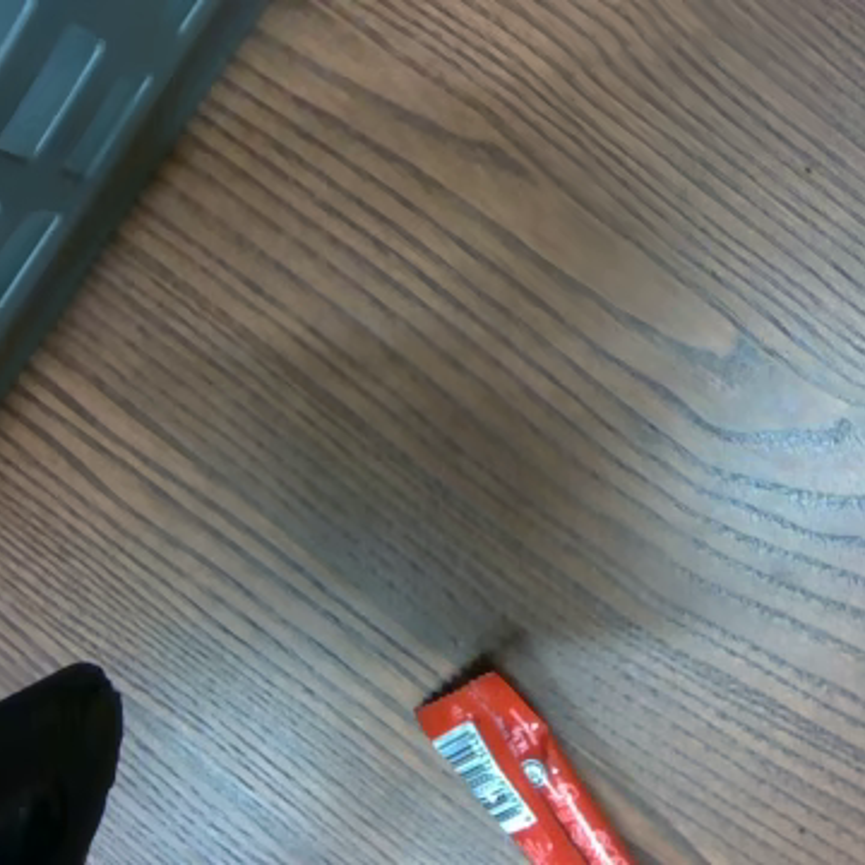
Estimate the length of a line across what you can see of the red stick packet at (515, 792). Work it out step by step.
Real size ≈ 2.6 cm
Edge pixels: (490, 814), (560, 757)
Apparent size = √((560 − 490)² + (814 − 757)²) = 90 px
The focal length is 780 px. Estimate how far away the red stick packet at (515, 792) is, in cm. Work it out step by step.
Depth = focal length × real size / apparent size = 780 × 2.6 / 90 = 22.5 cm
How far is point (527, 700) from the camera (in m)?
0.227
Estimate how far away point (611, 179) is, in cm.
21.4
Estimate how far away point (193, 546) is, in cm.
22.7
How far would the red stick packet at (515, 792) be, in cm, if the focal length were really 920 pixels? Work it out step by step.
Depth = focal length × real size / apparent size = 920 × 2.6 / 90 = 26.6 cm
